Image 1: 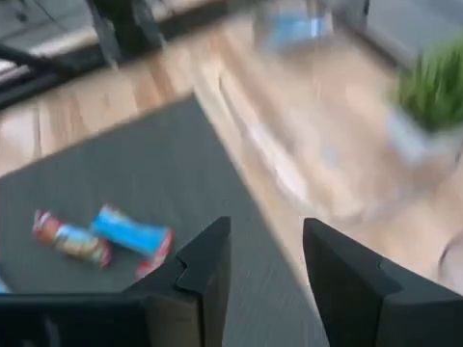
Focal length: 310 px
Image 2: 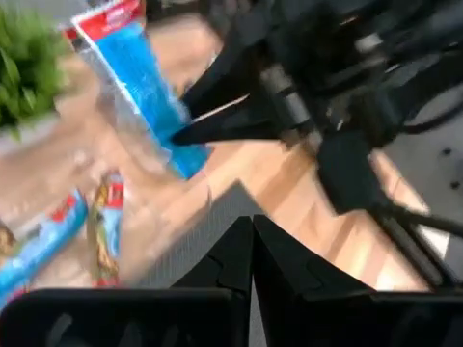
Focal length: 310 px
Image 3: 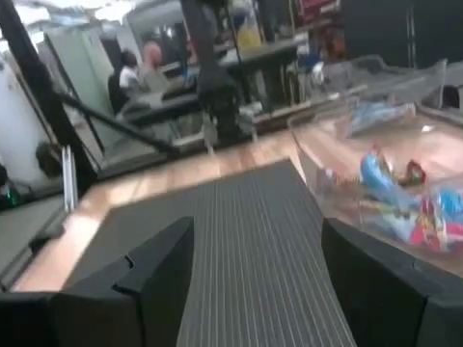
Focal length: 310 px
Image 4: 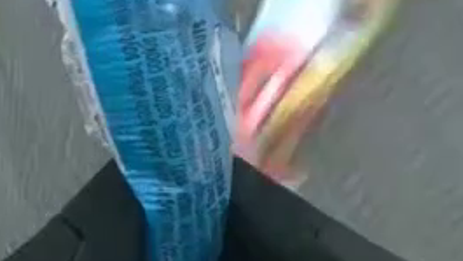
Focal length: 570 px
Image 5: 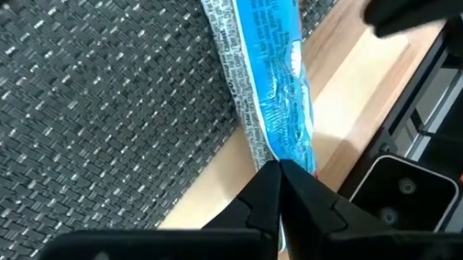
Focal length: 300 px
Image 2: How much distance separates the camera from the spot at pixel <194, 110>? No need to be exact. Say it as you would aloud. Two hundred eight millimetres
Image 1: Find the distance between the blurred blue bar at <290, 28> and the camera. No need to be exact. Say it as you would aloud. Five hundred fifty-five millimetres
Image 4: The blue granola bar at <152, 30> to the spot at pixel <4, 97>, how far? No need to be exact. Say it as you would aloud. One hundred sixty-three millimetres
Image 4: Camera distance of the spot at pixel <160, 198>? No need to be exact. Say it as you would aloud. Seventy-seven millimetres
